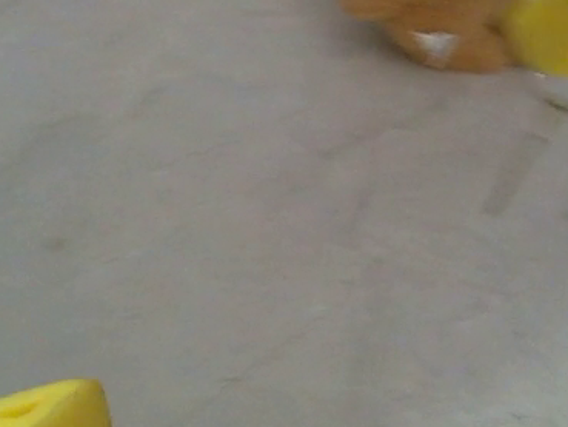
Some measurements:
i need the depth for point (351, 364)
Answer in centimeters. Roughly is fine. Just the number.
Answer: 26
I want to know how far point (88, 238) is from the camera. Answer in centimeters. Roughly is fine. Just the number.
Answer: 29
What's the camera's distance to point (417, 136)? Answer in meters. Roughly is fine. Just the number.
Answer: 0.38
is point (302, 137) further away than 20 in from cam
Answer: no
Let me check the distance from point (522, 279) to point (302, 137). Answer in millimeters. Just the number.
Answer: 149
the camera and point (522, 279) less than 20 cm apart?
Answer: no
